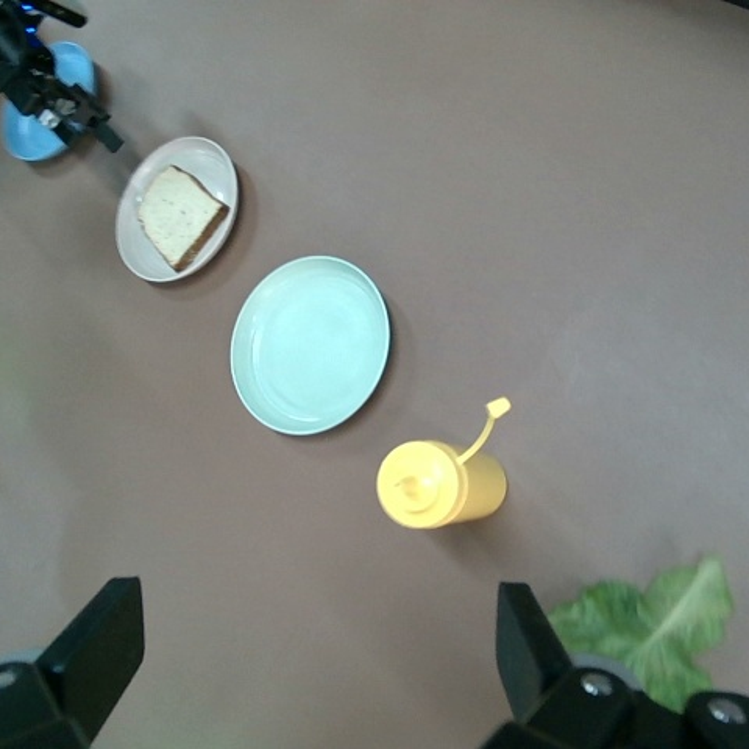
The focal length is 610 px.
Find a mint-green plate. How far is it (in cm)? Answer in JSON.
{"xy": [311, 331], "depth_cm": 67.6}
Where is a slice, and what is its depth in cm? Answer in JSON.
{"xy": [180, 211], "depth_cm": 78.6}
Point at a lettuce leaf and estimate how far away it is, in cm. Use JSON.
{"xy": [654, 631], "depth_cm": 47.5}
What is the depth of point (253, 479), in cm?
68.4
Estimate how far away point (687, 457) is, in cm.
50.3
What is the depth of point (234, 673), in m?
0.651
